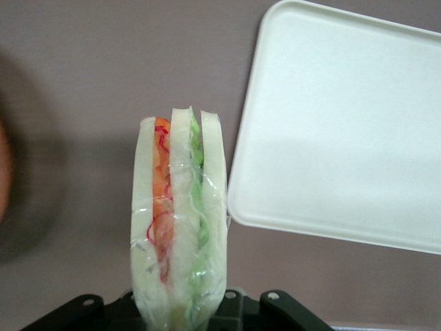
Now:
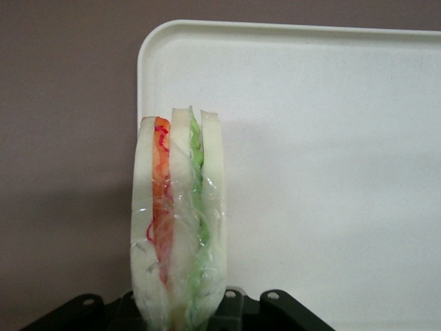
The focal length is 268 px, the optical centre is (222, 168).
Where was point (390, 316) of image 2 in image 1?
[379, 227]
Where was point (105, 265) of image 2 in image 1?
hidden
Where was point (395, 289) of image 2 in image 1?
[387, 211]
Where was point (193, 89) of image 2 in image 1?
[290, 52]
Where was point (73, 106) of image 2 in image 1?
[205, 49]
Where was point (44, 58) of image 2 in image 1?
[192, 10]
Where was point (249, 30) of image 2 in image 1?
[337, 16]
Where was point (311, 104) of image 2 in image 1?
[365, 77]
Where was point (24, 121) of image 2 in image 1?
[170, 53]
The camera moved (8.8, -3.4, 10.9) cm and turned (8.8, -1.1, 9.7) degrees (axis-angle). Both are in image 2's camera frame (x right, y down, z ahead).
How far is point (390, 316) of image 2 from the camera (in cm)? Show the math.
In image 1: (379, 227)
Lens distortion: small
With the camera's turn undone = (379, 227) rotated by (-8.8, 1.1, -9.7) degrees = (404, 243)
Shift in y = 243 - 316 = -73 px
Pixels from centre = 243 - 168 = 75 px
Depth = (focal length × move down - pixels from centre × move ahead) / shift = (268 × (-3.4) - 75 × 10.9) / (-73) = (-911.2 - 817.5) / (-73) = -1728.7 / (-73) = 23.7 cm
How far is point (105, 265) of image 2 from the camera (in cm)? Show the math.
In image 1: hidden, so can't triangulate
Estimated depth ≈ 22.2 cm
